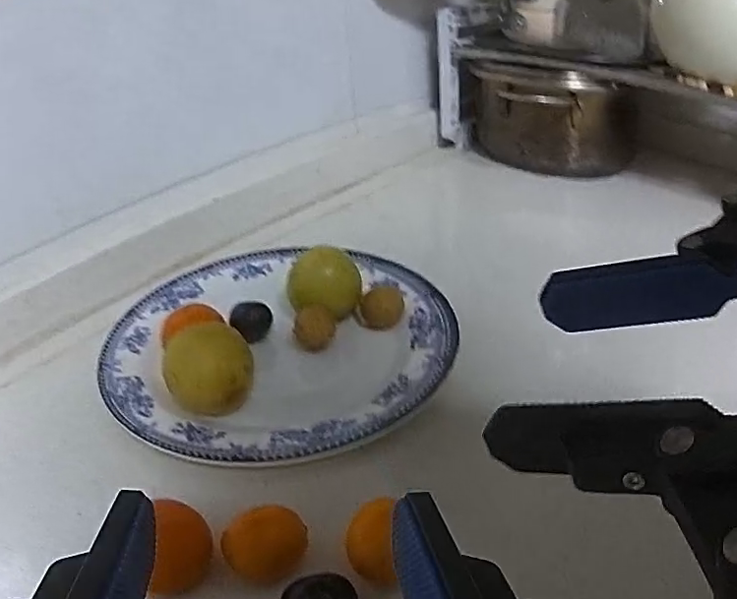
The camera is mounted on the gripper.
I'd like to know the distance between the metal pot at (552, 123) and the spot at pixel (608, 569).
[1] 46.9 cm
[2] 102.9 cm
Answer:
1
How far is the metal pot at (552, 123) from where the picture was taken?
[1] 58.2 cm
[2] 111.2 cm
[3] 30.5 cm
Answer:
1
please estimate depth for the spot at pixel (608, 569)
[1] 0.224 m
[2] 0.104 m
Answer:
1
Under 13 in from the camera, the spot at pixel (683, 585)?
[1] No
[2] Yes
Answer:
2
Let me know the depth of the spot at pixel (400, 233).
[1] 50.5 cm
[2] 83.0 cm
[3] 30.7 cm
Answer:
1
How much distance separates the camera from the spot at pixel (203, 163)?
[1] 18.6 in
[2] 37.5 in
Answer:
1
